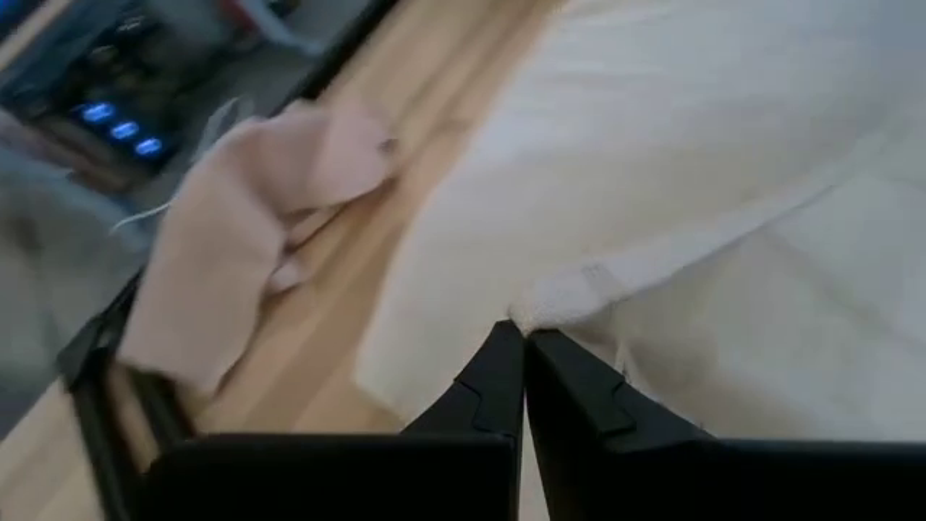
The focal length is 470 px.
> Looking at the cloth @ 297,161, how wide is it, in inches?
5.0
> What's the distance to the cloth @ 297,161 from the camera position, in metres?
0.398
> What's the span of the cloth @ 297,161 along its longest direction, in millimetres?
280
